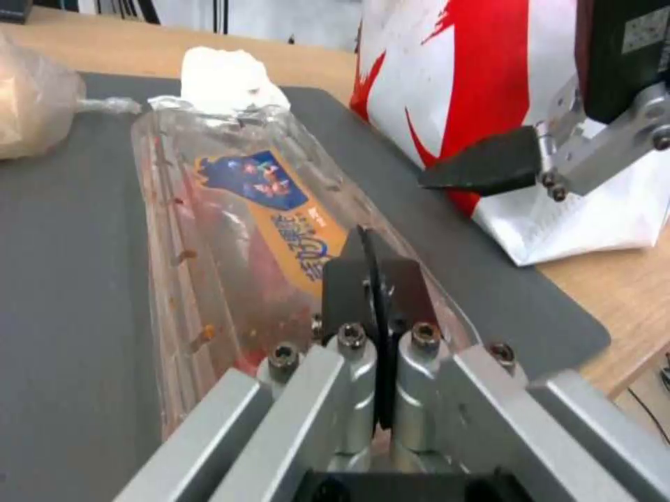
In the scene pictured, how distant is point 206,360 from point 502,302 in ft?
0.57

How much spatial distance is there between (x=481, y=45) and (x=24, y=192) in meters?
0.28

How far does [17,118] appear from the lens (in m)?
0.19

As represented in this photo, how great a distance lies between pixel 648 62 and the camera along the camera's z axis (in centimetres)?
11.4

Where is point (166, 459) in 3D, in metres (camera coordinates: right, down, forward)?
(-0.033, 0.030, 0.066)

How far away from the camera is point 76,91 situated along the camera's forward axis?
23.9 centimetres

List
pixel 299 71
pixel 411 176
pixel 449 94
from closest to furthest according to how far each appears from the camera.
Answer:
pixel 449 94 → pixel 411 176 → pixel 299 71

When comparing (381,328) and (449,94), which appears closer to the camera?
(381,328)

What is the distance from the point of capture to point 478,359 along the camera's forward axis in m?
0.08

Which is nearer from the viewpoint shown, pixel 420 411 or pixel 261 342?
pixel 420 411

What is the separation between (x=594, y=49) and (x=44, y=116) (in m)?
0.28

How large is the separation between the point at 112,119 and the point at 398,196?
235 millimetres

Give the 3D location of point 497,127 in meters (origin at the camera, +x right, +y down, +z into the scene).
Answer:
(0.111, -0.064, 0.229)

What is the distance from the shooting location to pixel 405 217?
0.865 ft

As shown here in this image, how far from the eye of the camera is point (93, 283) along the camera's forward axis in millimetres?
155

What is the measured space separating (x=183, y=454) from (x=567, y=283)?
0.889 ft

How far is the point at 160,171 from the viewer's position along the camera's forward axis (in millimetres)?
216

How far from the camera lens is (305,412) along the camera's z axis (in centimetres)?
7.4

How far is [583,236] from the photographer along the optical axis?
24.7 centimetres

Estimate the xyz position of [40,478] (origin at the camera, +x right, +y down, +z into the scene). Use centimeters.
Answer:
(-8.8, 5.1, 10.1)

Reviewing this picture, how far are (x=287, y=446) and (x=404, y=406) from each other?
4.2 centimetres

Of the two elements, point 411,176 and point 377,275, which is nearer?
point 377,275

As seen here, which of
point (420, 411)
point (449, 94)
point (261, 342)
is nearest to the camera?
point (420, 411)
